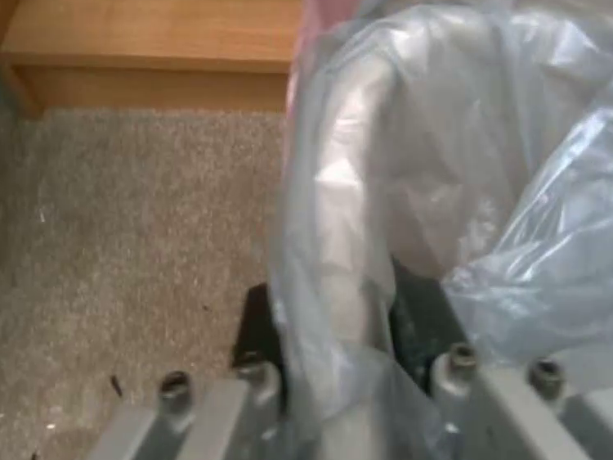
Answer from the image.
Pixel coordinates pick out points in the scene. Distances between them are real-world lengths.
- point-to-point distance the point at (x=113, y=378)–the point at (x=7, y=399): 8.3 cm
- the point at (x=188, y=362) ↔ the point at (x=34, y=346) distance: 13.1 cm
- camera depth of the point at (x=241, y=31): 39.7 cm
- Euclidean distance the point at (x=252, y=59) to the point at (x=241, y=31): 2.9 cm
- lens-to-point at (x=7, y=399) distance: 32.2 cm
